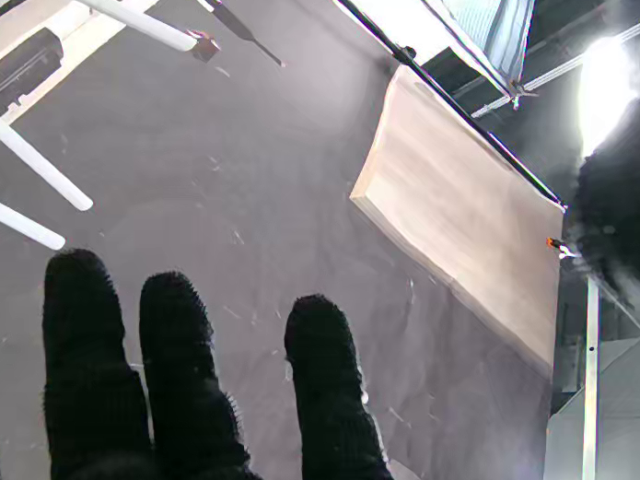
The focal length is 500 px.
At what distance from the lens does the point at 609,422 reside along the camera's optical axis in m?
1.941

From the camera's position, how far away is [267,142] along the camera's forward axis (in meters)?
0.807

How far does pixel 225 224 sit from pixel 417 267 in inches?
15.74

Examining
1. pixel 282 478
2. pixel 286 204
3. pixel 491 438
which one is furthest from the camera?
pixel 491 438

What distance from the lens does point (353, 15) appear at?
3.776 feet

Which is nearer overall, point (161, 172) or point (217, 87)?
point (161, 172)

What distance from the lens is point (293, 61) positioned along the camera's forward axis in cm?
93.7

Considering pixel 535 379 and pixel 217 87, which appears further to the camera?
pixel 535 379

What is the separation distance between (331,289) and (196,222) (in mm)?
239

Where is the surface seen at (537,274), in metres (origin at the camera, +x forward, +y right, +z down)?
(1.216, 0.481, 0.078)

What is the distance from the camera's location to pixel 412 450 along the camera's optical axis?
770 millimetres

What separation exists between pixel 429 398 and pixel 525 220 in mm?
610

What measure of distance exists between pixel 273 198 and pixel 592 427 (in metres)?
1.646

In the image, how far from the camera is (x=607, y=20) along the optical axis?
14.043ft

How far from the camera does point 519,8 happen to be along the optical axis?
2.136 m

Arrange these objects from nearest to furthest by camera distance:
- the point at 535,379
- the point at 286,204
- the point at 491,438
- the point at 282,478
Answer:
the point at 282,478 → the point at 286,204 → the point at 491,438 → the point at 535,379

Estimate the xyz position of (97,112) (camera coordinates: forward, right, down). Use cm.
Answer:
(61.9, -28.8, -16.5)

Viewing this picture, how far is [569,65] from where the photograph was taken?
420.6 cm

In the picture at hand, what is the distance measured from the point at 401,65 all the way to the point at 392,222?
44.7cm

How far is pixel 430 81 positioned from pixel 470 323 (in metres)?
0.591

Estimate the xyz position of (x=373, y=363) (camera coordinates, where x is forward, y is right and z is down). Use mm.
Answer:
(785, 78, 189)

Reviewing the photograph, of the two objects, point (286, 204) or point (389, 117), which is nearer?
point (286, 204)

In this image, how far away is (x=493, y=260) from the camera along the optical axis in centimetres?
111.5
